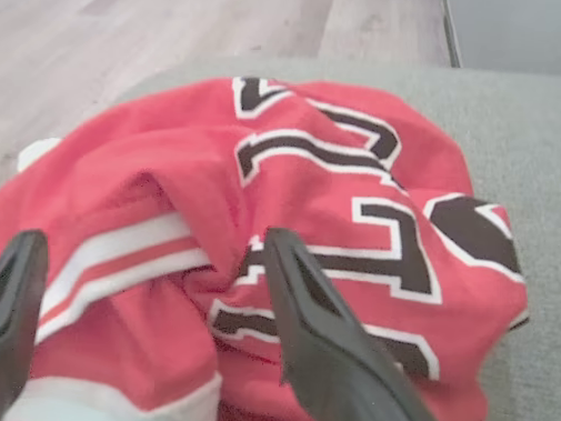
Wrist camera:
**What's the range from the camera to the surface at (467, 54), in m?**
0.976 m

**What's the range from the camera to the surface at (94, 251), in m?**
0.122 m

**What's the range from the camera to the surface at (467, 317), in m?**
0.142 m

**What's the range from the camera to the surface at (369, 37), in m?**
1.448 m

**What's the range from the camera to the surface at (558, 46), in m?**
0.634 m

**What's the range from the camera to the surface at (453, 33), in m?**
1.161 m

